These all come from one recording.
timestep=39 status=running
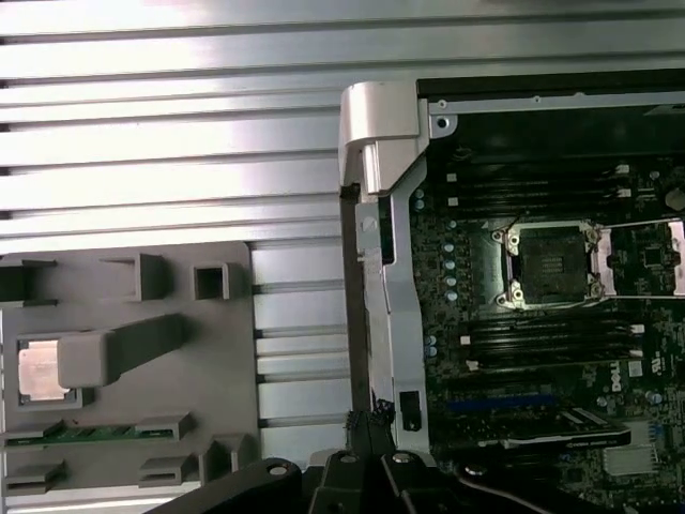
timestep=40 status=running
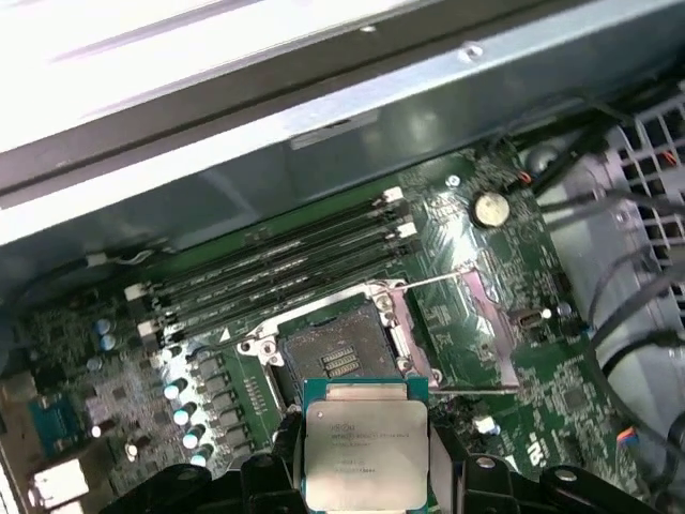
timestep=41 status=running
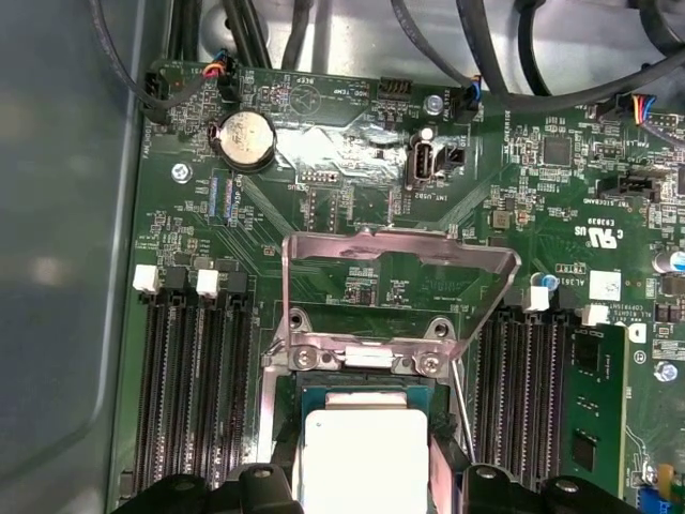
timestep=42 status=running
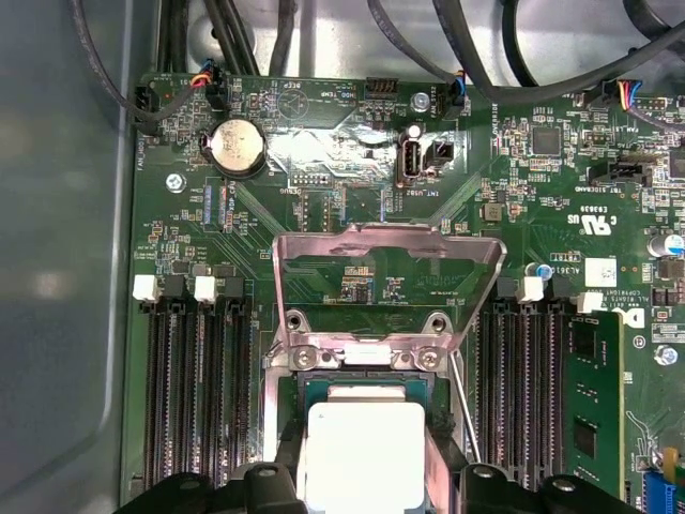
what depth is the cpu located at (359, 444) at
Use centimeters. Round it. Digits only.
15
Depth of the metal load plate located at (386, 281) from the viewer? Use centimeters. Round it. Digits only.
17
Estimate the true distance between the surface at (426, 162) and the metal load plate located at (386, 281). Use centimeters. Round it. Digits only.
5
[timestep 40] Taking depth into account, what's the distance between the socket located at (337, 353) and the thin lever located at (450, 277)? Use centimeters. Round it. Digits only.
8
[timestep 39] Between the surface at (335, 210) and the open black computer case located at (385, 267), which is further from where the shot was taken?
surface at (335, 210)
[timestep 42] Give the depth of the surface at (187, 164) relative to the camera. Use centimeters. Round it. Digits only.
16
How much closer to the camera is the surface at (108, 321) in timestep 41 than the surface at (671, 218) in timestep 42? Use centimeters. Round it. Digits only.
2
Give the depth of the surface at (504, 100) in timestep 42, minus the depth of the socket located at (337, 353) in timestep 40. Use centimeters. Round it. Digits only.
-8
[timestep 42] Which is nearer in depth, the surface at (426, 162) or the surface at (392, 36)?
surface at (392, 36)
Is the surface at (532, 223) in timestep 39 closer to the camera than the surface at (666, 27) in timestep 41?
no
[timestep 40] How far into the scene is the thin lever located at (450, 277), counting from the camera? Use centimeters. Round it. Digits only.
25
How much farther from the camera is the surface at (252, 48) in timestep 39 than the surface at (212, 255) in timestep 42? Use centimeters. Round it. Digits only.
22
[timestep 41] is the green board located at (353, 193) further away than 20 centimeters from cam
no
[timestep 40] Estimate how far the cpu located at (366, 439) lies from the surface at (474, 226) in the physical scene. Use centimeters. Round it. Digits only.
15
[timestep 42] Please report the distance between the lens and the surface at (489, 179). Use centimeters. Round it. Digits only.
17
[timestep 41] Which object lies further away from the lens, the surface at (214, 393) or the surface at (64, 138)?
surface at (214, 393)
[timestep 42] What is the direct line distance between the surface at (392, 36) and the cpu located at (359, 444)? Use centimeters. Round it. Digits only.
13
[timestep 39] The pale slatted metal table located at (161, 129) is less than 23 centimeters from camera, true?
no
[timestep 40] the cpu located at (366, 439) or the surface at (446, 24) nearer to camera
surface at (446, 24)
